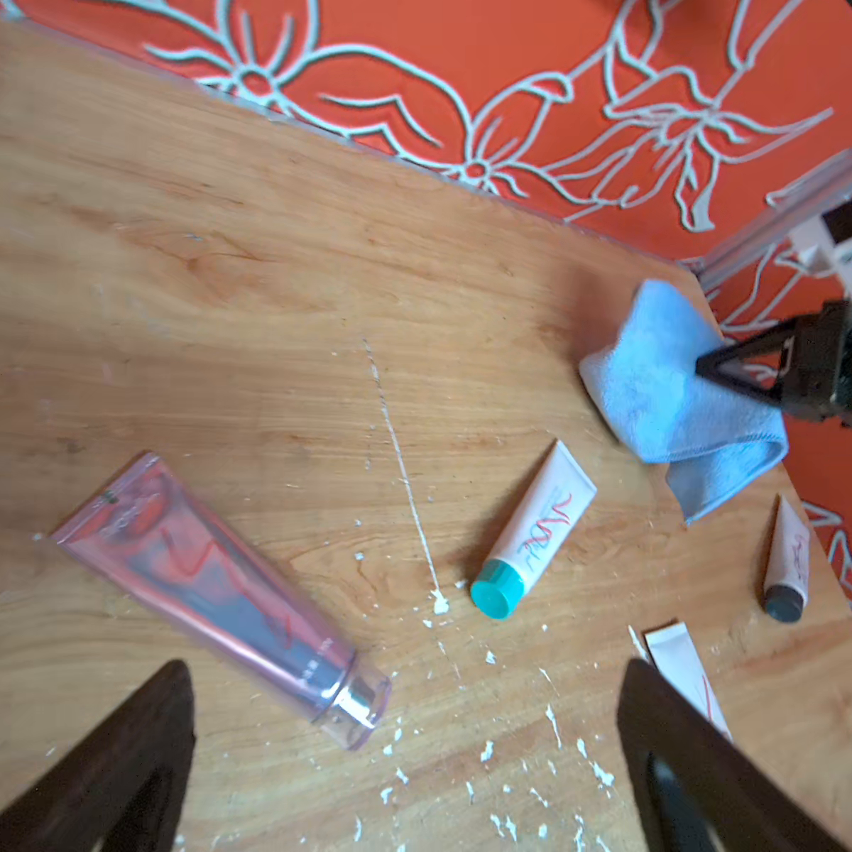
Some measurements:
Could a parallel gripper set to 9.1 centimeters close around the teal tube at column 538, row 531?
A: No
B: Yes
B
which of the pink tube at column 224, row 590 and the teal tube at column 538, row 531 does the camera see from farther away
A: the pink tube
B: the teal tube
B
